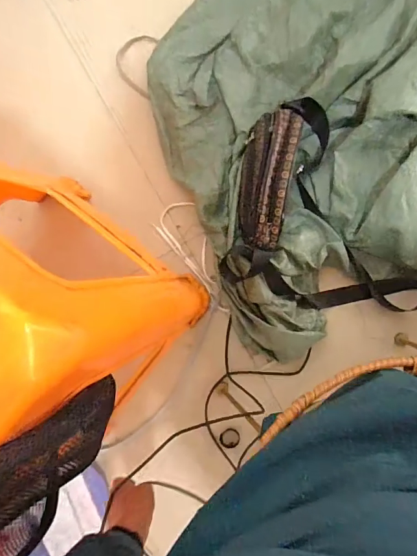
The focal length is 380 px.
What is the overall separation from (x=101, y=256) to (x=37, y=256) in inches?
4.86

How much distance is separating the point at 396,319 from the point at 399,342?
0.138 ft

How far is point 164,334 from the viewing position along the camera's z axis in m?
0.576

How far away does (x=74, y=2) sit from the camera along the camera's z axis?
0.736m

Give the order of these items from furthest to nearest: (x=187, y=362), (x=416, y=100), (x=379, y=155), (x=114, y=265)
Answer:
(x=114, y=265)
(x=187, y=362)
(x=379, y=155)
(x=416, y=100)

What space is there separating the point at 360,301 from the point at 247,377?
25.5 centimetres

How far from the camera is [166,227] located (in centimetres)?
73.4

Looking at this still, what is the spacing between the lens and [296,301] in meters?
0.680

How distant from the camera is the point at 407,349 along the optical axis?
685mm

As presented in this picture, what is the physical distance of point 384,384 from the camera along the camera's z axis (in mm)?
344

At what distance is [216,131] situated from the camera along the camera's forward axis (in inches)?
27.42

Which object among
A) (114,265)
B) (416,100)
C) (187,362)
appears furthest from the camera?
(114,265)

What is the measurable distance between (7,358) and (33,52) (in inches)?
28.66

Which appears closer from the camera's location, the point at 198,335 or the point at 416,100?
the point at 416,100

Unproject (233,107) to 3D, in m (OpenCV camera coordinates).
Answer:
(0.047, -0.310, 0.687)

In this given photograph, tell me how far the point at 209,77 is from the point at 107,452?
72.1 centimetres

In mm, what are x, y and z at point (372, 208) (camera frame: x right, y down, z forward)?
(284, -121, 638)

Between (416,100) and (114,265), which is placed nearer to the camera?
(416,100)

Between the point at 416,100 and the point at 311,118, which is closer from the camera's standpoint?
the point at 416,100

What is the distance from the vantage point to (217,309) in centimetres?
72.4

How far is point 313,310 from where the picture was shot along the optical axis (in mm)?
685

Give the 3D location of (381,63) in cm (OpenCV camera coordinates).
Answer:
(28.5, -35.1, 60.3)

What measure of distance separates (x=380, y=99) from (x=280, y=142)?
0.178 meters
